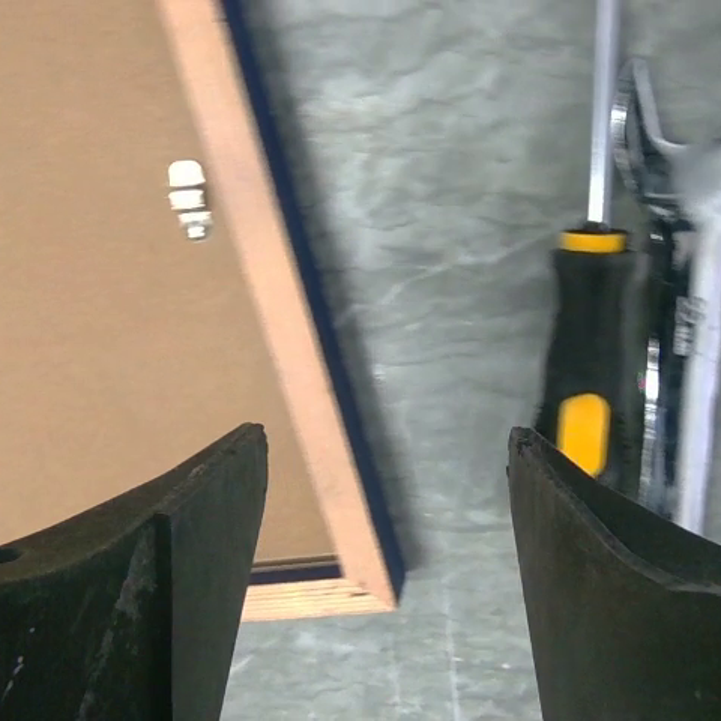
How big is the sideways gap from the hand to the small metal clip, and which way?
Options: left by 59 millimeters | right by 59 millimeters
Answer: left by 59 millimeters
Where is the screwdriver left-right relative to the gripper fingers, and how far?
Options: left by 54 millimeters | right by 54 millimeters
Answer: right by 54 millimeters
Could you estimate how far the wrench is from the fingertips of the gripper?
Options: 103 millimeters | 201 millimeters
Answer: 103 millimeters
The small metal clip — how far ahead of the fingertips along the approach axis?
Options: 39 millimeters | 55 millimeters | 78 millimeters
Answer: 78 millimeters
